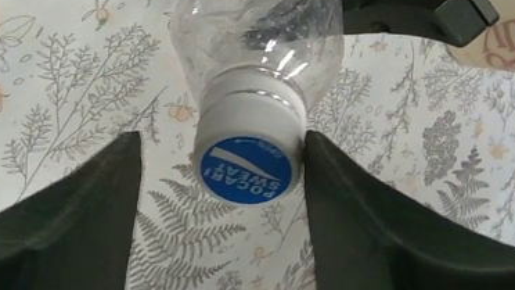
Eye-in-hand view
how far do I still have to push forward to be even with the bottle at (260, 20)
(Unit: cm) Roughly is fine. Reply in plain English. That'd be 4 cm.
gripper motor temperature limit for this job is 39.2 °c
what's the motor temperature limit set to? 39.2 °c
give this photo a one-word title bottle
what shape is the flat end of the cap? the flat end of the cap is round.
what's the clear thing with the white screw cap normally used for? it's normally used for holding a drink.
